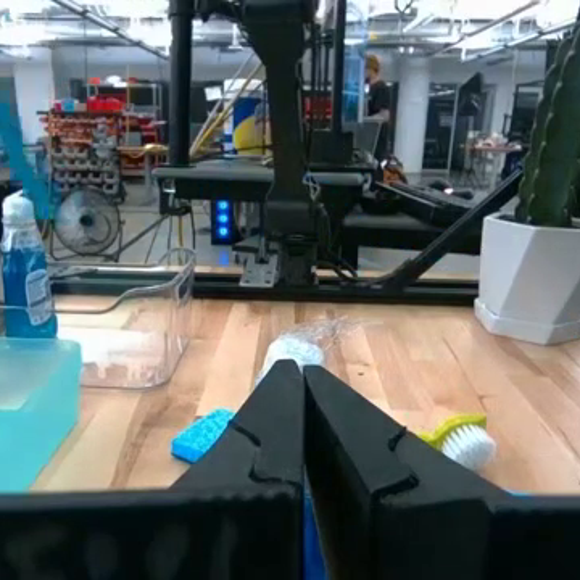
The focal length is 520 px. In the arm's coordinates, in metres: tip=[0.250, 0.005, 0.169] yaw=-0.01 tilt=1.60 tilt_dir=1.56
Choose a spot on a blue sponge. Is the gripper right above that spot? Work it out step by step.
Blue sponge: pixel (187, 440)
Where the gripper would land: below the picture
Error right in the picture ≈ -0.070 m
Error up in the picture ≈ 0.275 m
Picture right, in the arm's axes = (cos(yaw), sin(yaw)) = (cos(-0.01), sin(-0.01)) = (1.000, -0.010)
Picture up, in the arm's axes = (-sin(yaw), cos(yaw)) = (0.010, 1.000)
Move = error right * picture right + error up * picture up = -0.070 * (1.000, -0.010) + 0.275 * (0.010, 1.000) = (-0.067, 0.276) m
Goal = tip + move = (0.250, 0.005) + (-0.067, 0.276) = (0.183, 0.281) m
Length of the move = sqrt((-0.067)^2 + 0.276^2) = 0.284 m
Lined up (within 0.02 m)? 0.284 >= 0.02, so no
